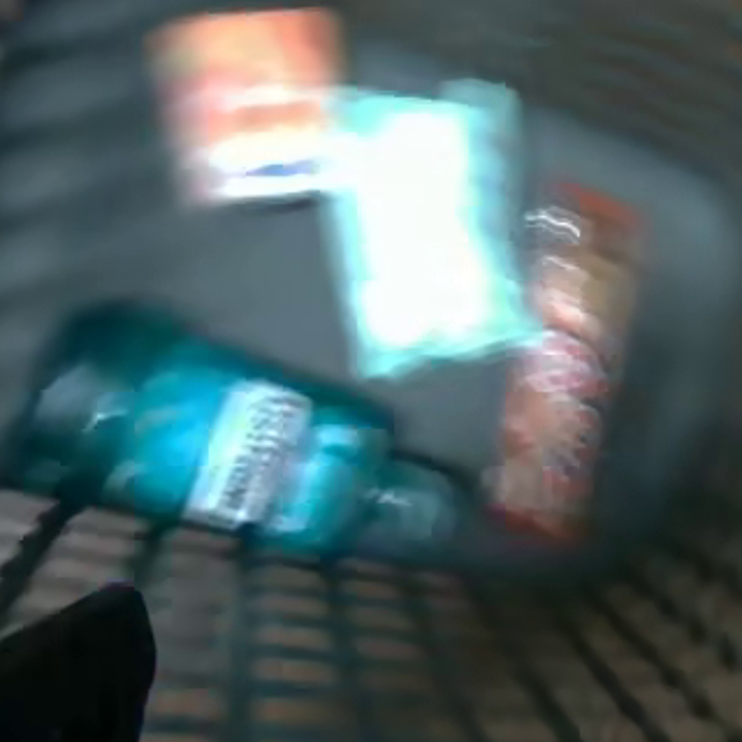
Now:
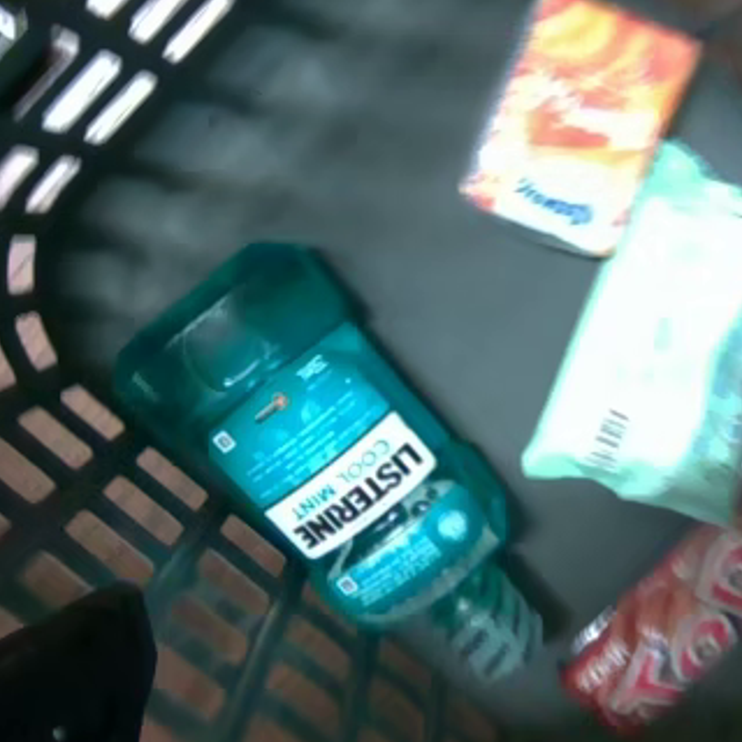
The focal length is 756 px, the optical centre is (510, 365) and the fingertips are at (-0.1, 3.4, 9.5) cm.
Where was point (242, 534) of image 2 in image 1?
[182, 537]
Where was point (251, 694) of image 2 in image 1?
[247, 649]
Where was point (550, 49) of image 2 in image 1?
[196, 66]
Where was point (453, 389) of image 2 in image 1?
[273, 347]
